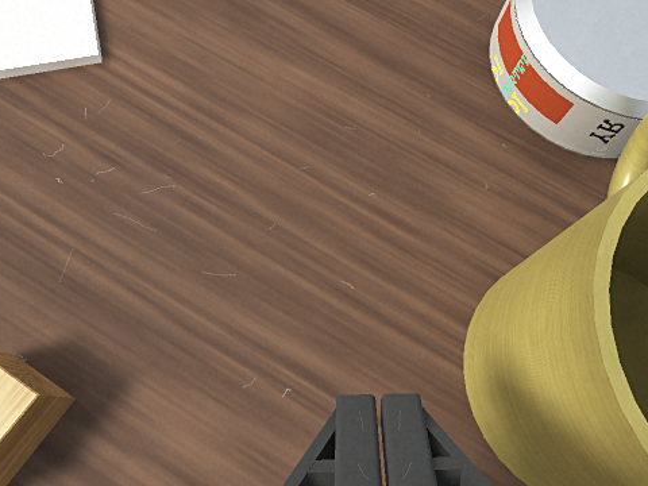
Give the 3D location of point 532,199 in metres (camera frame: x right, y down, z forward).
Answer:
(0.077, -0.016, 0.190)

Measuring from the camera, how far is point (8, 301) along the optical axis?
17.1cm

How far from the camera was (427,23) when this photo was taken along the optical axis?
8.46 inches

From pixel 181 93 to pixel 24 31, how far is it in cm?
6.2

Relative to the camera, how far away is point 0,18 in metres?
0.20

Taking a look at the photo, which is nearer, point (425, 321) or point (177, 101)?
point (425, 321)

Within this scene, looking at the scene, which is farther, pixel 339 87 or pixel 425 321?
pixel 339 87

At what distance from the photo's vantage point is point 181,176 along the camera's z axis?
187 mm

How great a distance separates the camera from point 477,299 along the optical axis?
177mm

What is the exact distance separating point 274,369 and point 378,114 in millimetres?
102

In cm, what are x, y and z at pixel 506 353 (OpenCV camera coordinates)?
(4.7, 2.8, 13.3)

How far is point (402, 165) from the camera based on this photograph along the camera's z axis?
0.19 meters

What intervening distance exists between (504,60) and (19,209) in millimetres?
179

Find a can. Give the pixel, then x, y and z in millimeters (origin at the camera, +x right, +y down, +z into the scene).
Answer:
(609,62), at (95, -60, 169)

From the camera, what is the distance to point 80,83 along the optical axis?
0.650 ft

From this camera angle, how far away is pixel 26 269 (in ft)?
0.57

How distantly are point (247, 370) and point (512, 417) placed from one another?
0.262ft
